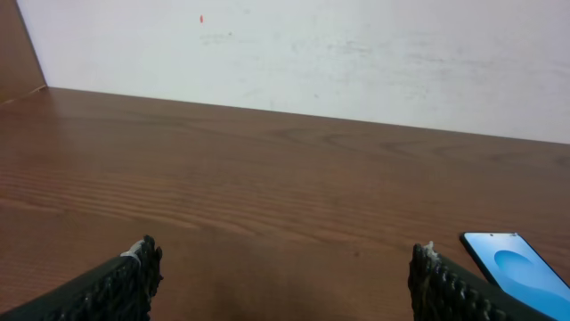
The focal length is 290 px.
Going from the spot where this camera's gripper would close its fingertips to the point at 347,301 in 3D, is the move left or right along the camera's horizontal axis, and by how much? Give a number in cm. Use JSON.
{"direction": "right", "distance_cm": 5.6}

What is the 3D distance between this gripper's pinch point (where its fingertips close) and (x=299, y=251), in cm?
22.2

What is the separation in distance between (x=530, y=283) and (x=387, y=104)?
15.35 inches

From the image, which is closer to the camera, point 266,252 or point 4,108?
point 266,252

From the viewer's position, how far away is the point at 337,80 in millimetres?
574

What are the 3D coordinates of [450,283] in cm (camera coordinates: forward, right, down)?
(8.1, 4.6, 3.4)

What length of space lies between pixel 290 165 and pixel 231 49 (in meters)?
0.270

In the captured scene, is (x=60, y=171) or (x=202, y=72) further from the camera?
(x=202, y=72)

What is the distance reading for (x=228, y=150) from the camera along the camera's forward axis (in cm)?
47.0

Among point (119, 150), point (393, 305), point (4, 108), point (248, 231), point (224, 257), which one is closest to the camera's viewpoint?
point (393, 305)

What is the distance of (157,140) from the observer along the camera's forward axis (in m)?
0.475

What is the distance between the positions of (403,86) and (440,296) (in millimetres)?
553

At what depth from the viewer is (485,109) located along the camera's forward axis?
58.8 centimetres

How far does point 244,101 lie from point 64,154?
324mm

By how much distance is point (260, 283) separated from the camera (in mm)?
272

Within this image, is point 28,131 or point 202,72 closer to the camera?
point 28,131

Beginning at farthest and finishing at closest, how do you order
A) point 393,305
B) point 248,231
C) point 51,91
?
1. point 51,91
2. point 248,231
3. point 393,305

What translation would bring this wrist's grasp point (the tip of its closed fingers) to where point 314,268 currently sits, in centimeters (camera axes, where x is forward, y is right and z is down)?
(19.6, 2.9, 7.5)

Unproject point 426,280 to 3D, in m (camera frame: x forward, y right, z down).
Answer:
(0.095, 0.046, 0.039)

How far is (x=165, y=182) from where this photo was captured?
38.7 cm

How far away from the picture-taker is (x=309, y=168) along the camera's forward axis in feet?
1.467

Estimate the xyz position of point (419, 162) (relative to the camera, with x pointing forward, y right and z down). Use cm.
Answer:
(48.9, 22.5, 0.3)

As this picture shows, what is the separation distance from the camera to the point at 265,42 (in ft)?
1.786

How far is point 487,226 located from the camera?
366 mm

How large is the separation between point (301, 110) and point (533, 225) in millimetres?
423

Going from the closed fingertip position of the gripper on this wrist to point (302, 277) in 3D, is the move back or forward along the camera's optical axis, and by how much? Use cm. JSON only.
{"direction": "forward", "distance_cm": 18.6}

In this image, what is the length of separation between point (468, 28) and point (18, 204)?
719 millimetres
